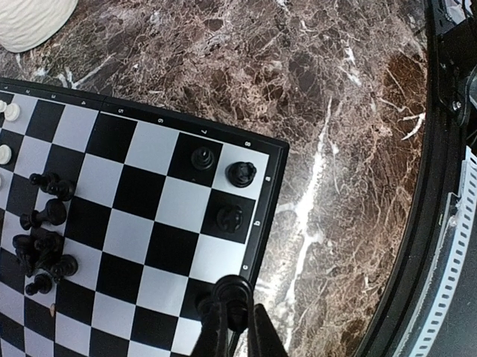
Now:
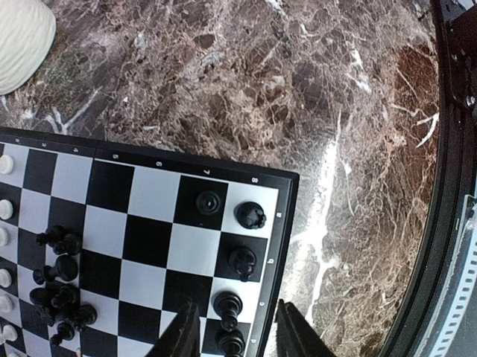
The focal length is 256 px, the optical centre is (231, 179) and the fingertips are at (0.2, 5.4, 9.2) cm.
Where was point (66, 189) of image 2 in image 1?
[68, 137]
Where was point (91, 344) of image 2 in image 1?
[67, 300]
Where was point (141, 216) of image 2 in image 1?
[137, 167]
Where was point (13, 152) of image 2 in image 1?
[22, 101]
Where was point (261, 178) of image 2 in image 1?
[253, 143]
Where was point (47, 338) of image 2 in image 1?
[22, 291]
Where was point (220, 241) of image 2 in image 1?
[210, 198]
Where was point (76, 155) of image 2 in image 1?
[83, 107]
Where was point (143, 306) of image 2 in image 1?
[126, 259]
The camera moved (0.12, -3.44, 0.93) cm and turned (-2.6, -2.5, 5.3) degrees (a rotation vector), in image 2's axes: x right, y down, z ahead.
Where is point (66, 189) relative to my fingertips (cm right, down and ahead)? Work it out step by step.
In image 1: (68, 137)
Lens distortion: too large to triangulate
Estimated depth ≈ 15.7 cm
Right of the camera ≈ -11.8 cm
Down from the camera ≈ 0.7 cm
Offset = (right, down, depth) - fingertips = (-11.8, 0.7, 15.7) - (0.2, 5.4, 9.2) = (-12.0, -4.7, 6.5) cm
Would closing now pinch that exact spot? no
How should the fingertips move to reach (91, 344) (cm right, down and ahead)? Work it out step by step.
In image 1: (67, 300)
Lens distortion: too large to triangulate
Estimated depth ≈ 15.0 cm
Right of the camera ≈ -11.0 cm
Down from the camera ≈ 12.9 cm
Offset = (right, down, depth) - fingertips = (-11.0, 12.9, 15.0) - (0.2, 5.4, 9.2) = (-11.2, 7.5, 5.8) cm
Would closing now pinch that exact spot? no
